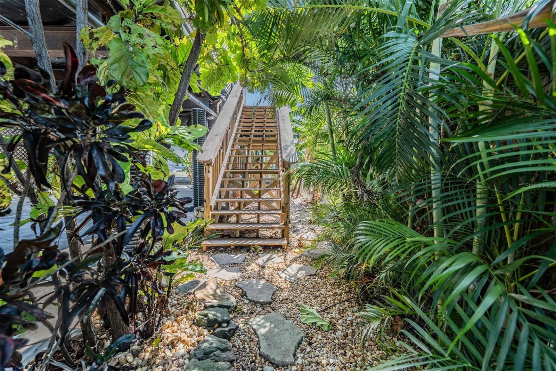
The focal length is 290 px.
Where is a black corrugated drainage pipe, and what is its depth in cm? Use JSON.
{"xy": [197, 165], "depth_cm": 456.8}
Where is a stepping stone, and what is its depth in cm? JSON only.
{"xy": [276, 337], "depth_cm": 209.9}
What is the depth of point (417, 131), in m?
1.676
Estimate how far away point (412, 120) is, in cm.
166.1
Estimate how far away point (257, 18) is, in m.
2.211
